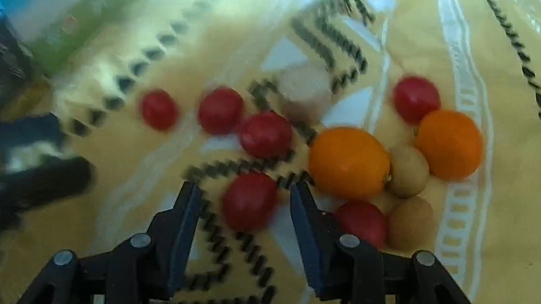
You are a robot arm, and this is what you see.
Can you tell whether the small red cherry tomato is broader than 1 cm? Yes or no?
yes
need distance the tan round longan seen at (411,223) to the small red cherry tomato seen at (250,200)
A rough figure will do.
approximately 7 cm
